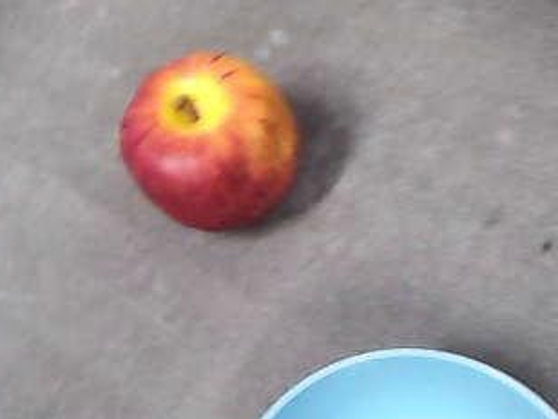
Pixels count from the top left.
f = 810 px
Query: So how far away from us is pixel [102, 155] in this picture? A rough figure will do.
Result: 414 mm
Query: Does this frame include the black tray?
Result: No
